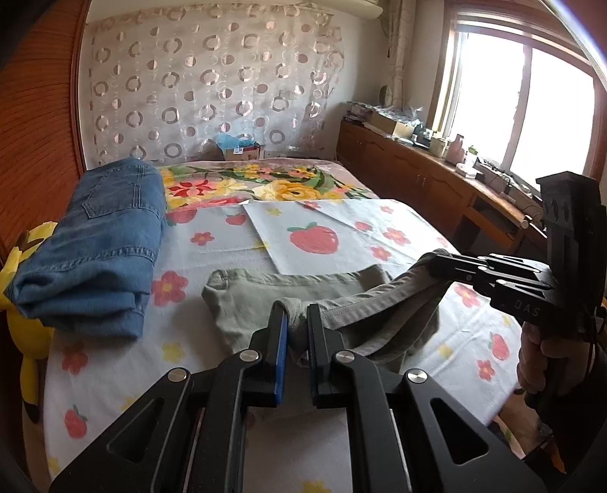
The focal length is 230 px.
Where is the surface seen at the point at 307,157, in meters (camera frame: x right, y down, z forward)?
(0.082, -0.900, 2.005)

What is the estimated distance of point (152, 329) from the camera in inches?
7.71

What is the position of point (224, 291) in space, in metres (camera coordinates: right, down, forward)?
(-0.071, 0.033, 0.218)

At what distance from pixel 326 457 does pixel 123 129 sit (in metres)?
2.135

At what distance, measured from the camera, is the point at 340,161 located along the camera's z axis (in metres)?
2.089

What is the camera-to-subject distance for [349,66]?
1.533m

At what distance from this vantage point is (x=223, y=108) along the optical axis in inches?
59.39

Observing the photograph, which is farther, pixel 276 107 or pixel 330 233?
pixel 276 107

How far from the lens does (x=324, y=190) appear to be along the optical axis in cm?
111.9

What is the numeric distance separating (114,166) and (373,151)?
1.815 m

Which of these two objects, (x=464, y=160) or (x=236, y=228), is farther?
(x=464, y=160)

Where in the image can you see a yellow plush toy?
[29,335]

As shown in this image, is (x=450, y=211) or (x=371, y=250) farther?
(x=450, y=211)

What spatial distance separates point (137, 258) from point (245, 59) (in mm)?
1883

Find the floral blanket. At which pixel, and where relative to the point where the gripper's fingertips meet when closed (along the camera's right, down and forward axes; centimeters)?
(266, 182), offset (-15.2, -39.1, 94.9)

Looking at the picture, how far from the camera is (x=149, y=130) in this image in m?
1.376

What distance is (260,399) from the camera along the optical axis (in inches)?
2.52

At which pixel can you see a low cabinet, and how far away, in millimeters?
(417,178), 1374 millimeters

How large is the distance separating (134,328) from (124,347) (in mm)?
30

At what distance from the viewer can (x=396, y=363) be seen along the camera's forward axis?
0.186m
